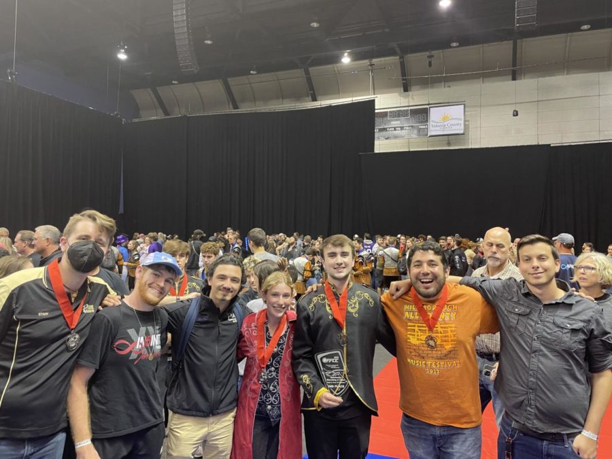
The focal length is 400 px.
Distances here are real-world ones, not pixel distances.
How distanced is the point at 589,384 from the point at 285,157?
48.0 ft

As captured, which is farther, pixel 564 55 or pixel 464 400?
pixel 564 55

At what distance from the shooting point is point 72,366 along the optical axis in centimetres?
172

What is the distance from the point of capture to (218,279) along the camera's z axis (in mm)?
2168

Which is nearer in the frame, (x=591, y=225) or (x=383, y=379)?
(x=383, y=379)

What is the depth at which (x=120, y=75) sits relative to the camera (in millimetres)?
17219

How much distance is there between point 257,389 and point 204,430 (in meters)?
0.33

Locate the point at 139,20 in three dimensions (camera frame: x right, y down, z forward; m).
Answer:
(-5.33, -6.69, 12.71)

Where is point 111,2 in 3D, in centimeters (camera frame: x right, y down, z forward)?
(-567, -663, 1157)

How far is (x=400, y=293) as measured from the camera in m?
2.18

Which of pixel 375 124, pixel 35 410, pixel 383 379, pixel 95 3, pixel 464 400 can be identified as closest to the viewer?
pixel 35 410

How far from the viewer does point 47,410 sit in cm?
166

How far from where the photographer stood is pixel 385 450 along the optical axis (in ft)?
10.6

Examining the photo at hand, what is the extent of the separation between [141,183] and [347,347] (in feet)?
58.3

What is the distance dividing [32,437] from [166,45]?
594 inches

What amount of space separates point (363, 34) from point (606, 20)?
23.0 feet

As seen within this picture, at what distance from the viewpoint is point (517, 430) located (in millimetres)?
1928

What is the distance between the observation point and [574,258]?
5.18 meters

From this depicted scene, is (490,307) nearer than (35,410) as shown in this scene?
No

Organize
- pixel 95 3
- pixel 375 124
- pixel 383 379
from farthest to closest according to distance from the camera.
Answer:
pixel 375 124
pixel 95 3
pixel 383 379

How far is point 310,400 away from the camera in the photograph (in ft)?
6.82

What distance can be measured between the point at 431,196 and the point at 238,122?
840 cm

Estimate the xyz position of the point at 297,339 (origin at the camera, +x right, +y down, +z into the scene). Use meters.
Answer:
(-0.05, 0.61, 2.19)
